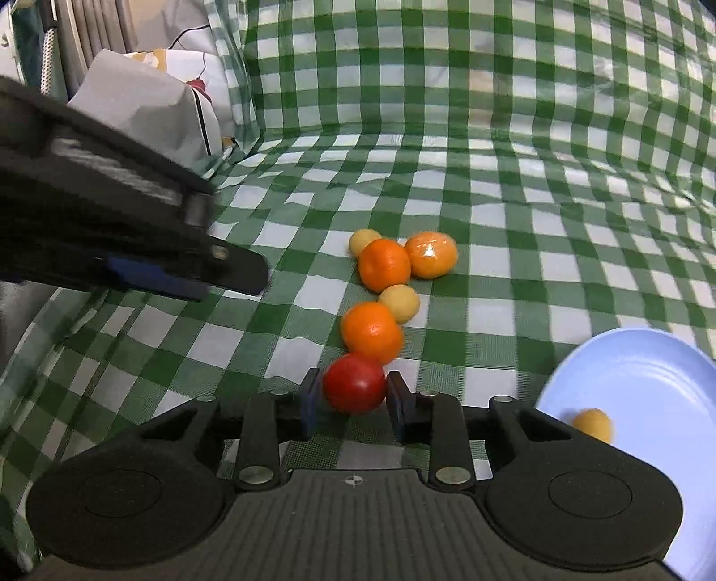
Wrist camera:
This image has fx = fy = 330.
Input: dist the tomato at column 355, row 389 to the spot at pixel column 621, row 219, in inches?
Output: Roughly 13.4 inches.
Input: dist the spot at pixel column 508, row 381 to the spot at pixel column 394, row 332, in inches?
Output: Roughly 3.0 inches.
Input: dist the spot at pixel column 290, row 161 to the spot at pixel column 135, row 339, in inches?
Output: Roughly 11.6 inches.
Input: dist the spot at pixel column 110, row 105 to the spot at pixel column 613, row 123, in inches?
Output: Roughly 25.5 inches.
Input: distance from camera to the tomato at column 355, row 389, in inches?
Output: Roughly 5.3 inches.
